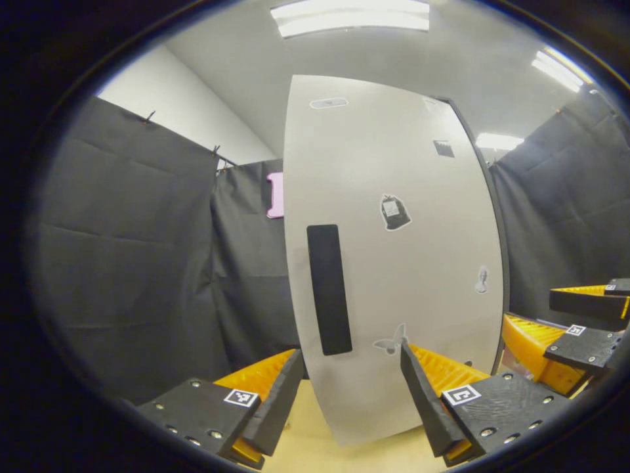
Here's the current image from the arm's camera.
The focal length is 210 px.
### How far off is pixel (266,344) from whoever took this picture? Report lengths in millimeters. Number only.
929

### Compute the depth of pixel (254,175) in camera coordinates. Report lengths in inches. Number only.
51.5

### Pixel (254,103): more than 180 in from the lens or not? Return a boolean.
false

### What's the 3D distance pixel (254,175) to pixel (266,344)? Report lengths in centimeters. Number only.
115.3

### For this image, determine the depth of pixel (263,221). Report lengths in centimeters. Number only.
117.1

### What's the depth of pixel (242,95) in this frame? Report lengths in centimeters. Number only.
180.9

